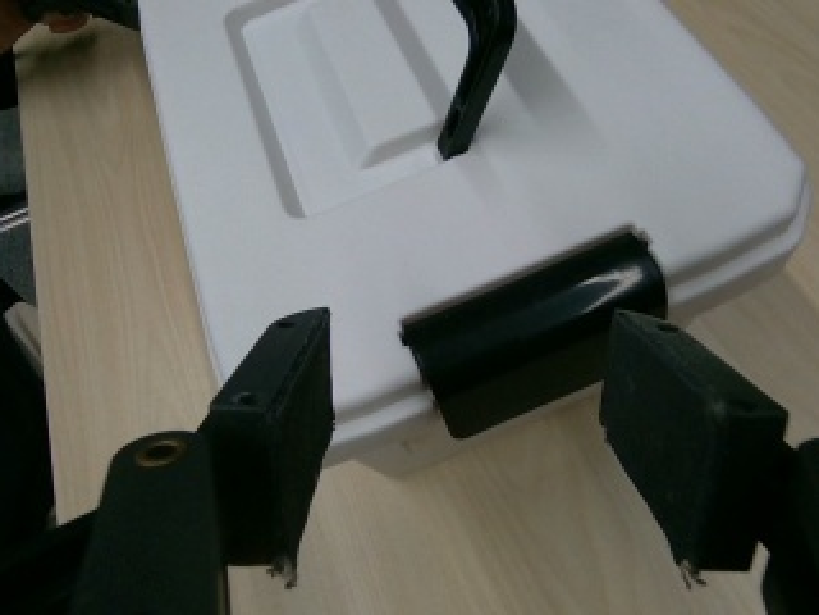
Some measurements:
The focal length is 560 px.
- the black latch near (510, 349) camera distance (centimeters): 14
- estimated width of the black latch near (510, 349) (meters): 0.04
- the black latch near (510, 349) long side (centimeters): 7
